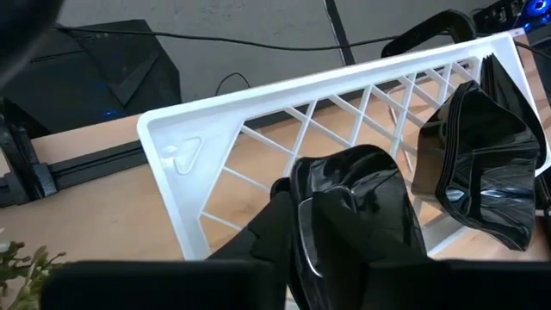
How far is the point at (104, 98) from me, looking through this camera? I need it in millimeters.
Approx. 543 mm.
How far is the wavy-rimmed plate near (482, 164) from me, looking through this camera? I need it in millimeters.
Approx. 211 mm.
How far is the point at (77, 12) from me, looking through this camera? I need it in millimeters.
Approx. 991 mm.
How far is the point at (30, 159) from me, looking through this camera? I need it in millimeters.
Approx. 205 mm.
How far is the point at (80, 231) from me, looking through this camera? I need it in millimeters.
Approx. 229 mm.
